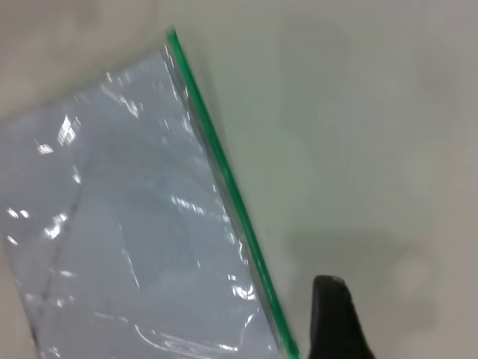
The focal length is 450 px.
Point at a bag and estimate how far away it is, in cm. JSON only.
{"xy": [135, 224], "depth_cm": 44.8}
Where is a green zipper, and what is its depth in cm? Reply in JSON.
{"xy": [225, 179], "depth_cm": 44.6}
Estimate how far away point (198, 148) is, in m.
0.451
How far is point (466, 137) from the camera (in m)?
0.434
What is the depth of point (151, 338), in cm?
43.5
